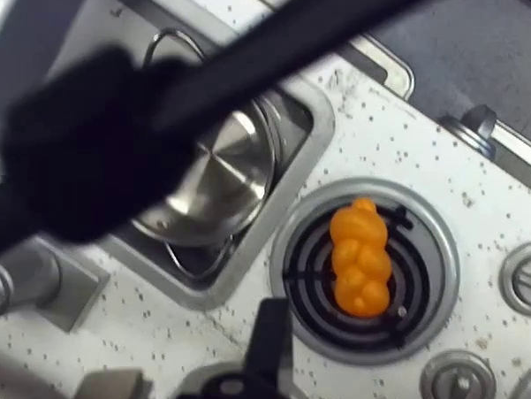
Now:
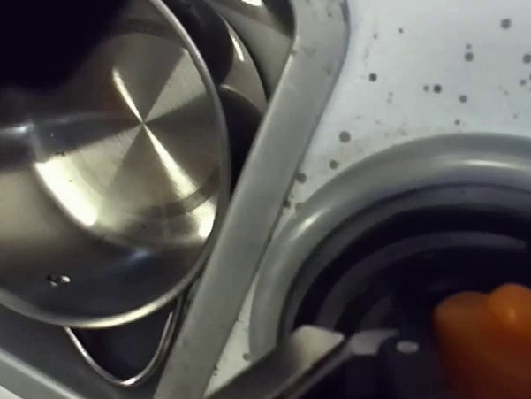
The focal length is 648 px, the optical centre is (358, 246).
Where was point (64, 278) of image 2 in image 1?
[175, 221]
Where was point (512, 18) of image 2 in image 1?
[394, 137]
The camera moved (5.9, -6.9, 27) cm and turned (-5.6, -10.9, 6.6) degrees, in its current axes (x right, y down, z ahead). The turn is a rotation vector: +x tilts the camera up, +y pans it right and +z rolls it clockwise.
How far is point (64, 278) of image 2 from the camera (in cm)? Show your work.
Match in image 1: (175, 221)
Lens distortion: small
With the camera's turn undone = (175, 221) rotated by (5.6, 10.9, -6.6) degrees = (297, 173)
Parallax in x = 297 − 64 = 233 px
Pixels from centre = 297 − 358 = -61 px
Depth = (focal length × move right − pixels from centre × move ahead) / parallax = (648 × 5.9 − (-61) × 27) / 233 = (3823.2 − (-1647)) / 233 = 5470.2 / 233 = 23.5 cm
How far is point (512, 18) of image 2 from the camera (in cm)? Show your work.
Match in image 1: (394, 137)
Lens distortion: small
With the camera's turn undone = (394, 137) rotated by (5.6, 10.9, -6.6) degrees = (505, 56)
Parallax in y = 56 − 18 = 38 px
Pixels from centre = 56 − 246 = -190 px
Depth = (focal length × move down − pixels from centre × move ahead) / parallax = (648 × (-6.9) − (-190) × 27) / 38 = (-4471.2 − (-5130)) / 38 = 658.8 / 38 = 17.3 cm
